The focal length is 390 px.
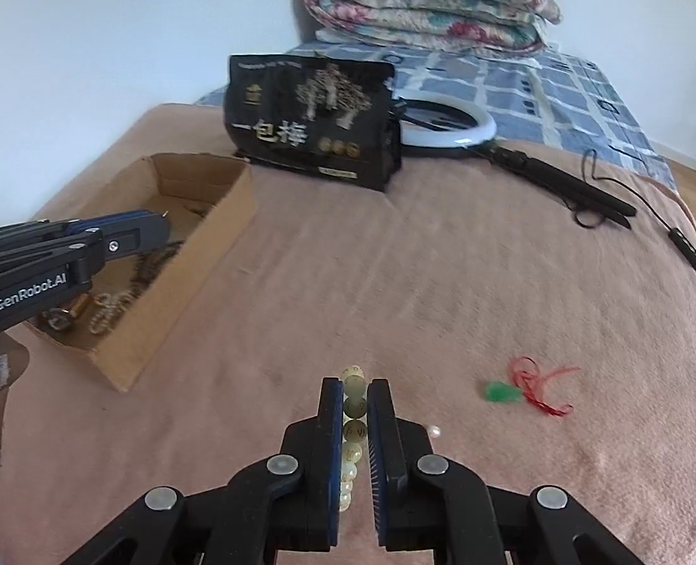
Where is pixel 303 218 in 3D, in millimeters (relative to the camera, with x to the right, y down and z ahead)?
(-49, -70, 422)

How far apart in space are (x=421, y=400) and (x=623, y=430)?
0.172 m

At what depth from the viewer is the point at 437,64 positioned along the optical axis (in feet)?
2.898

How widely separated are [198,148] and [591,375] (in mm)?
599

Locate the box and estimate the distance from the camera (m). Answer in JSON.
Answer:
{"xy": [193, 290], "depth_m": 0.343}

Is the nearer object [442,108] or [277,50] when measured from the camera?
[442,108]

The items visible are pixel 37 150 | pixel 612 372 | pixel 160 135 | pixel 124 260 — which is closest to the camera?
pixel 612 372

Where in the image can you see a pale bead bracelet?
[354, 417]

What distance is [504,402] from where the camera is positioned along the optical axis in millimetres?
267

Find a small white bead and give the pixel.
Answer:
(433, 432)

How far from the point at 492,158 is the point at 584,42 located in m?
1.248

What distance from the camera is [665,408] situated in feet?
0.794

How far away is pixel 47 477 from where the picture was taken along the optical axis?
223 mm

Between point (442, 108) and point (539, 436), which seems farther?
point (442, 108)

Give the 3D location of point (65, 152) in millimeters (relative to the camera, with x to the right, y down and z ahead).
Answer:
(-482, -223, 511)

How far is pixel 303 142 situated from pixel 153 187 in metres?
0.205

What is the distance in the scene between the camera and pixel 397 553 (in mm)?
199

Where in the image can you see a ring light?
(446, 125)

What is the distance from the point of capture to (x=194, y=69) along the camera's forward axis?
73.9 cm

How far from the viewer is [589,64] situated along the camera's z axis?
107.9 centimetres

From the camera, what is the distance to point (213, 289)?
35.4cm
